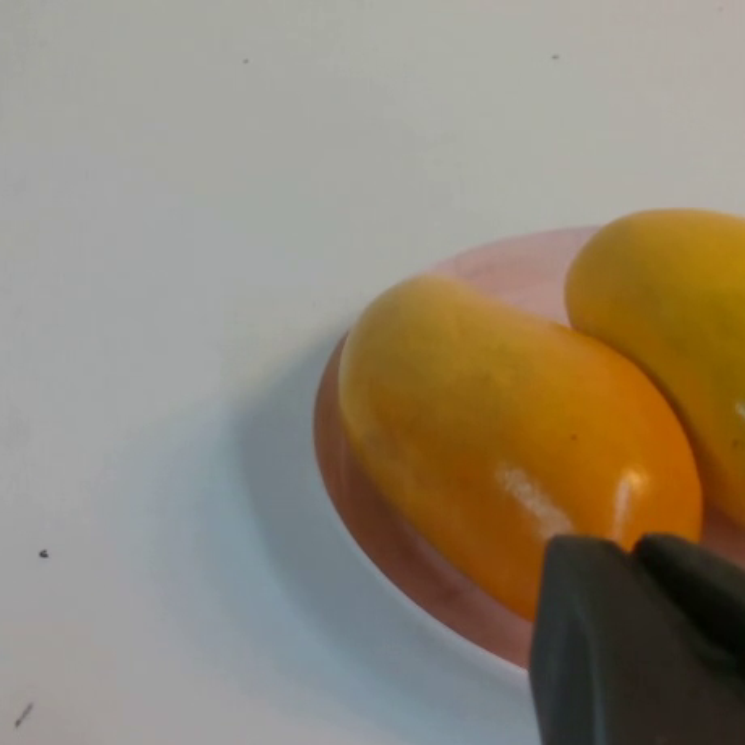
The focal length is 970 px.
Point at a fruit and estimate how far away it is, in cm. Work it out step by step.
Position in the image: (499, 425)
Opposite edges: (421, 533), (606, 349)
Size in pixels = √((606 − 421)² + (533 − 349)²) = 261 px
Actual size ≈ 6.3 cm
Distance from the camera = focal length × actual size / size in pixels = 970 × 6.3 / 261 = 23.4 cm
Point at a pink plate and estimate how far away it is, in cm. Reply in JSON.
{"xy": [522, 271], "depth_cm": 33.3}
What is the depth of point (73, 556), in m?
0.28
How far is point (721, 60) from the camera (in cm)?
44.8
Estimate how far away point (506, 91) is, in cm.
45.3
